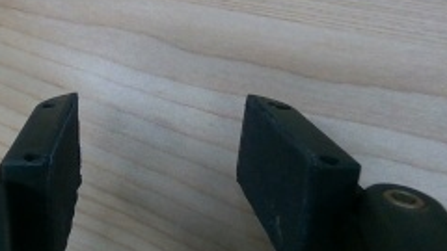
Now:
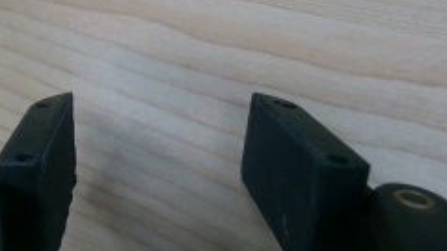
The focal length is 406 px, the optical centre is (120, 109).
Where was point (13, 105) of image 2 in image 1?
[9, 120]
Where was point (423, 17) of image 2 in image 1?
[399, 22]
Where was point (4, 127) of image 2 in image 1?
[2, 142]
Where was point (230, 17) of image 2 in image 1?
[213, 27]
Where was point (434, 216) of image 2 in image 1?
on the gripper
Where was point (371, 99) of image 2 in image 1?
[347, 106]
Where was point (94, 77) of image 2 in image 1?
[84, 91]
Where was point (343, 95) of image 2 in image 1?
[321, 103]
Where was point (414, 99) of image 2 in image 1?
[388, 105]
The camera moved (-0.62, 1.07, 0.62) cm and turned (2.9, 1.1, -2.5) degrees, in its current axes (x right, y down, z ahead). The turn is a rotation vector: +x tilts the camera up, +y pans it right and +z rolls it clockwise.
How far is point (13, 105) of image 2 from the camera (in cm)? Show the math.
In image 1: (9, 120)
Lens distortion: small
With the camera's turn undone = (9, 120) rotated by (-2.9, -1.1, 2.5) degrees = (-1, 136)
Shift in y = 136 - 105 = 31 px
Pixels from centre = 136 - 109 = 27 px
Depth = (focal length · move down - pixels from centre · move ahead) / shift = (406 · 1.07 - 27 · 0.62) / 31 = (434.42 - 16.74) / 31 = 417.68 / 31 = 13.5 cm
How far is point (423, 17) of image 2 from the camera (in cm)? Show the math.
In image 1: (399, 22)
Lens distortion: small
With the camera's turn undone = (399, 22) rotated by (-2.9, -1.1, 2.5) degrees = (388, 56)
Shift in y = 56 - 17 = 39 px
Pixels from centre = 56 - 109 = -53 px
Depth = (focal length · move down - pixels from centre · move ahead) / shift = (406 · 1.07 - (-53) · 0.62) / 39 = (434.42 - (-32.86)) / 39 = 467.28 / 39 = 12.0 cm
